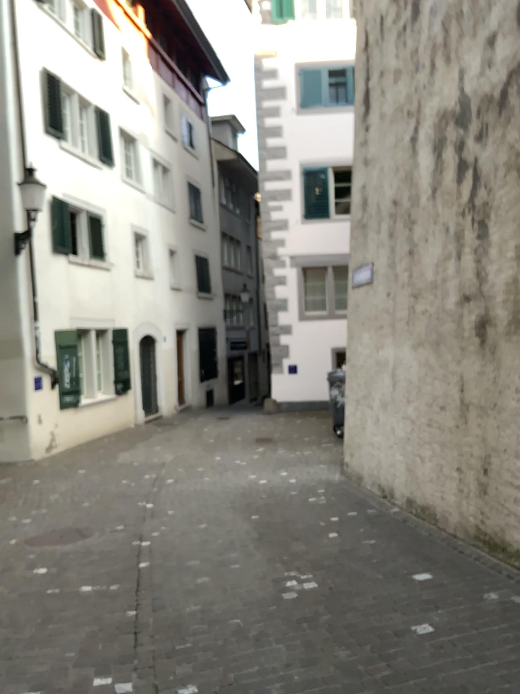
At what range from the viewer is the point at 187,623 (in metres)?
3.50

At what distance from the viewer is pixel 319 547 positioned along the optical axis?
4.74 meters

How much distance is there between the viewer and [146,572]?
458cm

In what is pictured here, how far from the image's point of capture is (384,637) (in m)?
3.10

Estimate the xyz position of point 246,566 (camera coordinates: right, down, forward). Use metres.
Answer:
(-0.09, 1.73, 4.47)

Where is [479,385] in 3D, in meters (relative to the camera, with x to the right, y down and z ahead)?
(1.65, 0.34, 4.38)

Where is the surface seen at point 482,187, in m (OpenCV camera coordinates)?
(1.62, -1.11, 4.26)

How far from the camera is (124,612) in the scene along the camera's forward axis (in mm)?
3760

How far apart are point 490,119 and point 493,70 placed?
13.3 inches

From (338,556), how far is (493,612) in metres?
1.40

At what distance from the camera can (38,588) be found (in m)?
4.34

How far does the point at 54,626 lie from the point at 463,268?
12.3 ft

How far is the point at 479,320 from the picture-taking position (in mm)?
4383

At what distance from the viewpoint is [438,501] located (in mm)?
4859

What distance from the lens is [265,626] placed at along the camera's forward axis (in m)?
3.36
